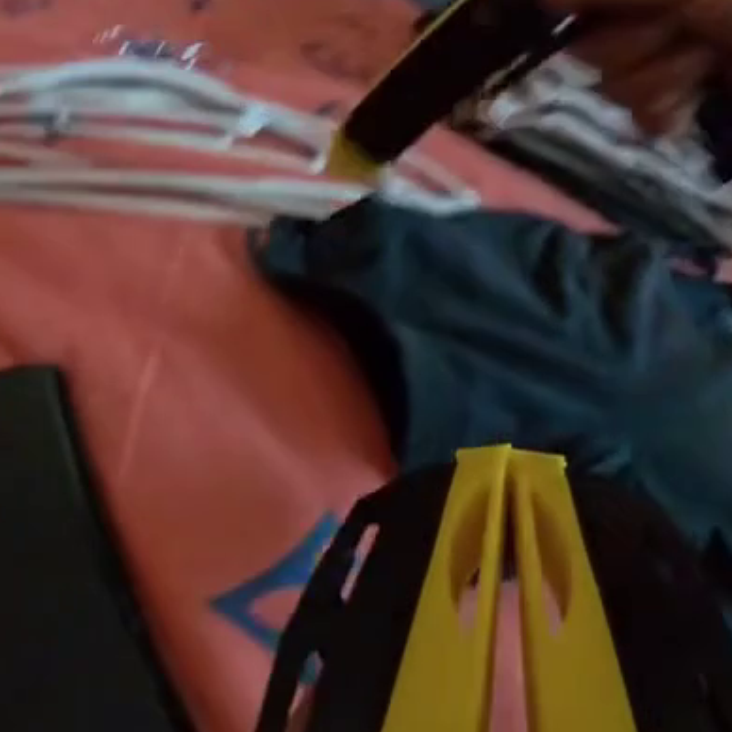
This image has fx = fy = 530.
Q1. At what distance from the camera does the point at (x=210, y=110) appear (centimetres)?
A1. 48.2 centimetres

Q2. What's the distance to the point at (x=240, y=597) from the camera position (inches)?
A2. 9.0 inches

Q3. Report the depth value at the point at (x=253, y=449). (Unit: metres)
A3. 0.282 metres

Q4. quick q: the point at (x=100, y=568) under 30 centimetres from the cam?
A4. yes

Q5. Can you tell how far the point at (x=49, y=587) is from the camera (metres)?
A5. 0.200 metres

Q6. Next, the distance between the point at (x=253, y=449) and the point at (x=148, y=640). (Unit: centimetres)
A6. 11.2 centimetres

